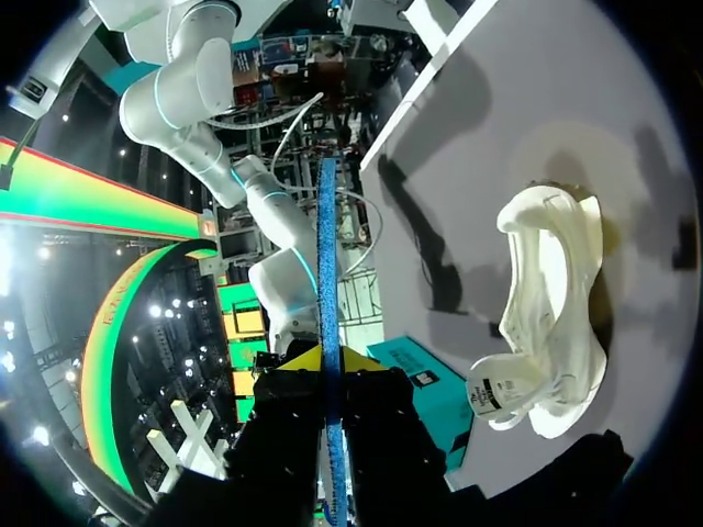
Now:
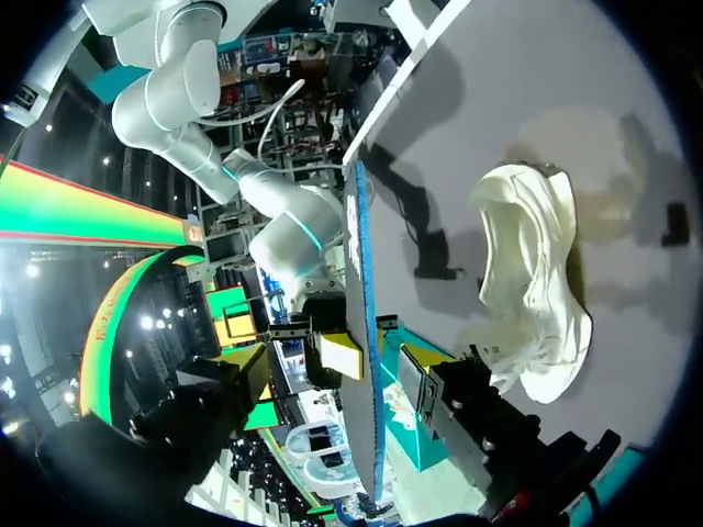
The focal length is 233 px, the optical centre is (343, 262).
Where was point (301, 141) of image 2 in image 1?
[319, 143]
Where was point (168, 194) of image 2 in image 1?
[184, 188]
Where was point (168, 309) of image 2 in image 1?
[178, 299]
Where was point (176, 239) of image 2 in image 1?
[190, 232]
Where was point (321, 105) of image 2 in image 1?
[339, 108]
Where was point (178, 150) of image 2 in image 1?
[186, 150]
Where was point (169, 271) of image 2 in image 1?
[182, 263]
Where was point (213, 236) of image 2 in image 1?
[227, 232]
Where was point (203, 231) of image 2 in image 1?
[217, 226]
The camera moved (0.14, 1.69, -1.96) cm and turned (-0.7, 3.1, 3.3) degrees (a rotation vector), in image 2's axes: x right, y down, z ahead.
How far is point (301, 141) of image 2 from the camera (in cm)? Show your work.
Same point in image 1: (319, 143)
Lens distortion: too large to triangulate
Estimated depth ≈ 230.5 cm
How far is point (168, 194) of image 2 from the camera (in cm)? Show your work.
Same point in image 1: (184, 188)
Lens distortion: too large to triangulate
Estimated depth ≈ 497.5 cm
